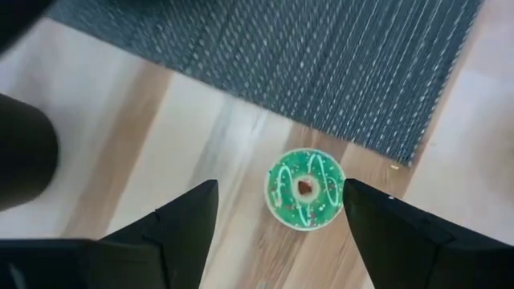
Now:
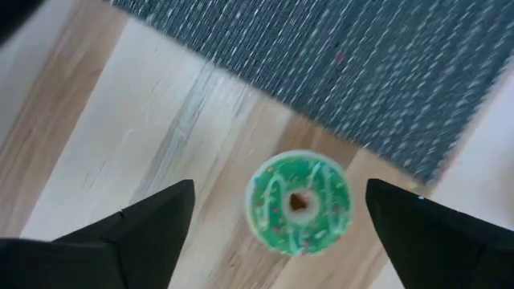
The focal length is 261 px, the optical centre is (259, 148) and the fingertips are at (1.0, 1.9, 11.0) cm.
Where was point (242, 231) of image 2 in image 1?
[265, 218]
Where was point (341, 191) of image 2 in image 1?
[334, 172]
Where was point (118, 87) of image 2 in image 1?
[169, 121]
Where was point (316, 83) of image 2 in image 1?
[308, 99]
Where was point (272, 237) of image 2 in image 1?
[286, 213]
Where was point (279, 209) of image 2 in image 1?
[289, 191]
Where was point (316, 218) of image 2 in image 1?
[318, 196]
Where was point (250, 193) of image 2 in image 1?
[267, 182]
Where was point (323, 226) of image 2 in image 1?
[324, 201]
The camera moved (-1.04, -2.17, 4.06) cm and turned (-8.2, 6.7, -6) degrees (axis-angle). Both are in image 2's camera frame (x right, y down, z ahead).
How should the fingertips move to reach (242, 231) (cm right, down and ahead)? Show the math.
Same point in image 1: (265, 218)
Lens distortion: small
Corrected for the turn = (265, 218) rotated by (8.2, -6.7, 6) degrees = (229, 178)
Parallax in y = 178 - 231 = -53 px
Pixels from centre = 178 - 148 = 30 px
Depth = (focal length * move down - pixels from centre * move ahead) / parallax = (261 * (-2.17) - 30 * 4.06) / (-53) = (-566.37 - 121.8) / (-53) = -688.17 / (-53) = 13.0 cm
Right of the camera = (x - centre x) * depth / focal length = (242 - 259) * 13.0 / 261 = -0.8 cm
Down from the camera = (y - centre y) * depth / focal length = (231 - 148) * 13.0 / 261 = 4.1 cm
Offset = (right, down, depth) - fingertips = (-0.8, 4.1, 13.0) - (1.0, 1.9, 11.0) = (-1.8, 2.2, 2.0) cm
Between the fingers? no
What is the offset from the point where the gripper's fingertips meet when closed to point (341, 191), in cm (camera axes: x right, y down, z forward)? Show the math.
Same point in image 1: (334, 172)
Lens distortion: small
Corrected for the turn = (334, 172) rotated by (8.2, -6.7, 6) degrees = (301, 140)
Parallax in y = 140 - 191 = -51 px
Pixels from centre = 140 - 148 = -8 px
Depth = (focal length * move down - pixels from centre * move ahead) / parallax = (261 * (-2.17) - (-8) * 4.06) / (-51) = (-566.37 - (-32.48)) / (-51) = -533.89 / (-51) = 10.5 cm
Right of the camera = (x - centre x) * depth / focal length = (341 - 259) * 10.5 / 261 = 3.3 cm
Down from the camera = (y - centre y) * depth / focal length = (191 - 148) * 10.5 / 261 = 1.7 cm
Offset = (right, down, depth) - fingertips = (3.3, 1.7, 10.5) - (1.0, 1.9, 11.0) = (2.3, -0.2, -0.5) cm
Between the fingers? maybe
